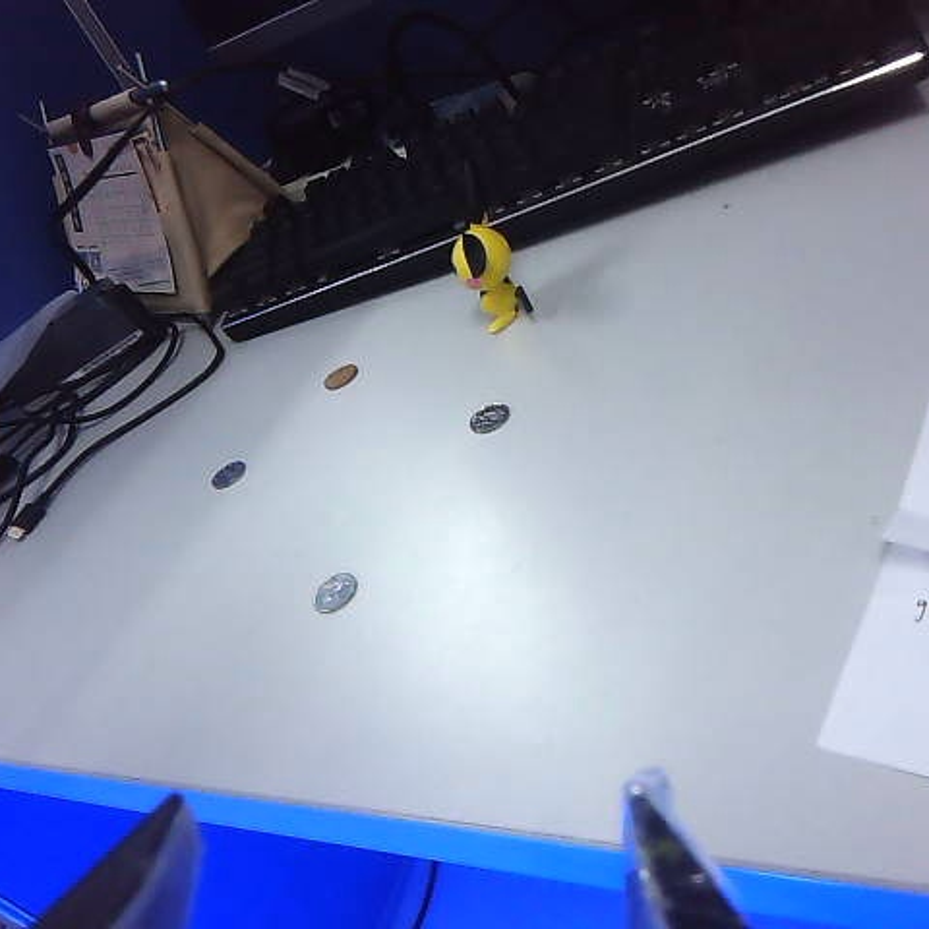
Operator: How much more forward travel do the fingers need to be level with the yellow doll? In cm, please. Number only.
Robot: 34.7
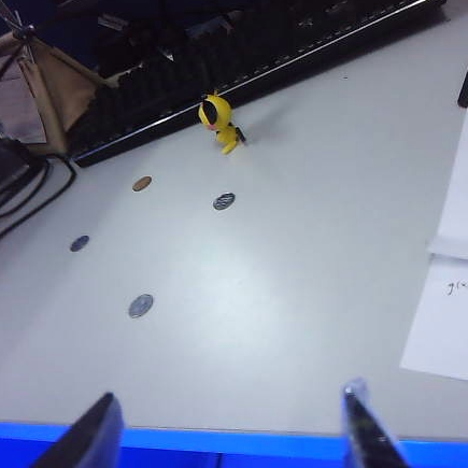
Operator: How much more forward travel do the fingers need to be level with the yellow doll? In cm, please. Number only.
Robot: 34.0
